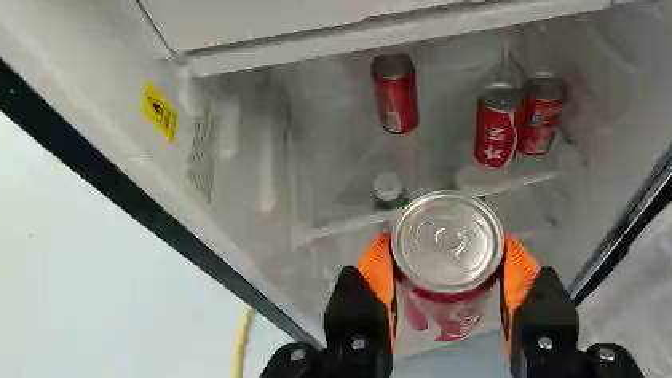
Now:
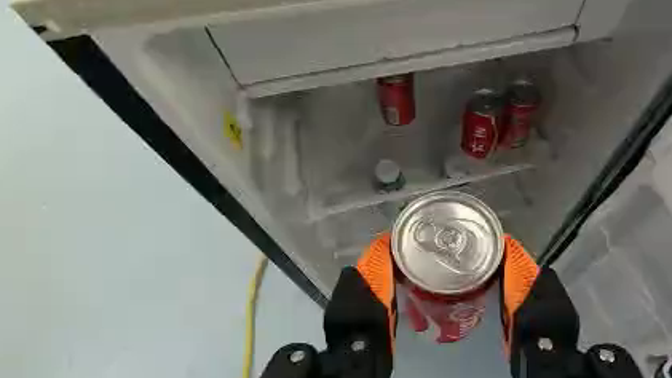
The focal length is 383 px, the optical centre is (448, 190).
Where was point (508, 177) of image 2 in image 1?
[529, 191]
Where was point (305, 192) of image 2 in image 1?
[286, 210]
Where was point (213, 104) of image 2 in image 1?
[122, 69]
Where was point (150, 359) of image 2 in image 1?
out of view
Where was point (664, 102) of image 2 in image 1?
out of view
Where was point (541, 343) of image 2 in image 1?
on the gripper
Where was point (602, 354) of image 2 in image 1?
on the gripper
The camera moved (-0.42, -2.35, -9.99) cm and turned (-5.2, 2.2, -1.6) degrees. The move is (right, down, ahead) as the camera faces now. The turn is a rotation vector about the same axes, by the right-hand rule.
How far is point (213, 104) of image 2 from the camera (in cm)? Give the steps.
In image 1: (122, 69)
Lens distortion: small
With the camera's turn undone = (122, 69) rotated by (5.2, -2.2, 1.6) degrees = (88, 14)
Disparity in x = 88 − 213 = -125 px
Pixels from centre = 88 − 448 = -360 px
Depth = (focal length × move right − pixels from centre × move ahead) / disparity = (383 × (-0.42) − (-360) × (-9.99)) / (-125) = (-160.86 − 3596.4) / (-125) = -3757.26 / (-125) = 30.1 cm
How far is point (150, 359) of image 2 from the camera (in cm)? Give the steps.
In image 1: out of view, so can't triangulate
Depth by eye ≈ 79.2 cm
